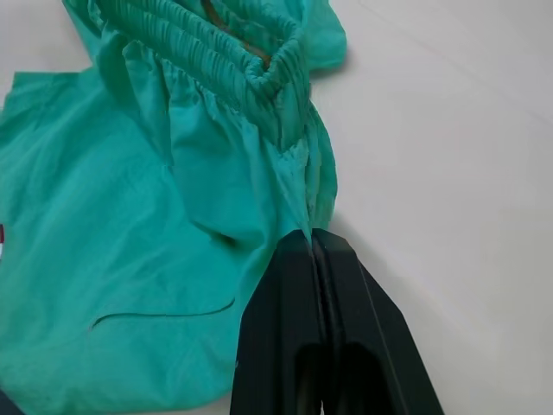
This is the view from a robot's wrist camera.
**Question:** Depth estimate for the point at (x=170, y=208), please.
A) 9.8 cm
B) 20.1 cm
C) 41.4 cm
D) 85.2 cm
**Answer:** B)

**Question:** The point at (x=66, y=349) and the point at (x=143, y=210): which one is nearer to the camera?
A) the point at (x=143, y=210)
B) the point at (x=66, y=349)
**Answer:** B)

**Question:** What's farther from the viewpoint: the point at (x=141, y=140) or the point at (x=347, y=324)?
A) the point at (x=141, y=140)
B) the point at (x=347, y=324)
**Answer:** A)

